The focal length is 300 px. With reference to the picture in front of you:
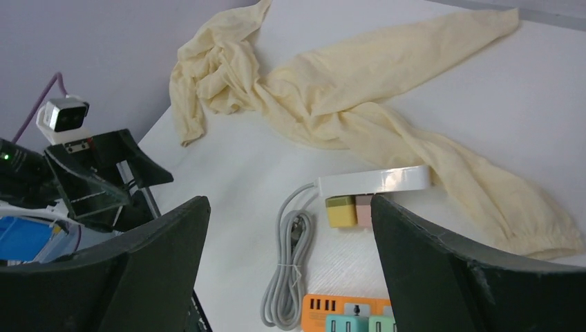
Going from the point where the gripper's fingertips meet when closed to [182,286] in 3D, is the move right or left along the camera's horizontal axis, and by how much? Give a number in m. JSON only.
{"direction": "left", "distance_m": 0.040}

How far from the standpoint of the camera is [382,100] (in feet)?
1.681

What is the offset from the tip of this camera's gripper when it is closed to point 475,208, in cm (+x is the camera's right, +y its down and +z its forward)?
(22.0, 3.2, 20.3)

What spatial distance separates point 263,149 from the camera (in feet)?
2.019

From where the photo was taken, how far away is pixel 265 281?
0.487m

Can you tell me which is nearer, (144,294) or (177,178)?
(144,294)

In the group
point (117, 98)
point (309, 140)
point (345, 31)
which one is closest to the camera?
point (309, 140)

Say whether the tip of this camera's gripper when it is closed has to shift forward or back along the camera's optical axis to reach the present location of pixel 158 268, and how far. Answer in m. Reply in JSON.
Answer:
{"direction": "back", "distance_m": 0.056}

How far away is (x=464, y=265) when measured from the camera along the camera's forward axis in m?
0.069

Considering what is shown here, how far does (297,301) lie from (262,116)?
0.353m

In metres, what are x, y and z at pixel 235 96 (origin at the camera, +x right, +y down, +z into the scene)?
(-0.130, -0.163, 0.690)

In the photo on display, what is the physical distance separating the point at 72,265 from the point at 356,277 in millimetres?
402

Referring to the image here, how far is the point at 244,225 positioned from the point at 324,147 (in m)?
0.206

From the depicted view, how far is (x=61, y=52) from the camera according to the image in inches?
28.06

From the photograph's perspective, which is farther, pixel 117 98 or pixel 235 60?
pixel 117 98

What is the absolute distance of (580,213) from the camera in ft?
1.069

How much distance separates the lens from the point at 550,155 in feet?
1.185

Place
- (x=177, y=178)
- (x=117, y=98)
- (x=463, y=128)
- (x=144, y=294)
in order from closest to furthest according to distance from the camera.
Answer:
(x=144, y=294)
(x=463, y=128)
(x=177, y=178)
(x=117, y=98)

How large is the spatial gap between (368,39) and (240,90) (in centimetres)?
28.7

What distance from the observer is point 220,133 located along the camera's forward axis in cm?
70.8

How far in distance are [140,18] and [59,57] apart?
216mm

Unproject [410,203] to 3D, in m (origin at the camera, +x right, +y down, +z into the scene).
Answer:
(0.169, 0.051, 0.422)

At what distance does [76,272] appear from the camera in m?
0.059

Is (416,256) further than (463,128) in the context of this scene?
No

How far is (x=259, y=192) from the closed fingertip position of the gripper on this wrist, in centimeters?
42.7

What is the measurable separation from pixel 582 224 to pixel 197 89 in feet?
2.492

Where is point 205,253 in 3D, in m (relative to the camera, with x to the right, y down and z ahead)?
(-0.167, 0.167, 0.578)
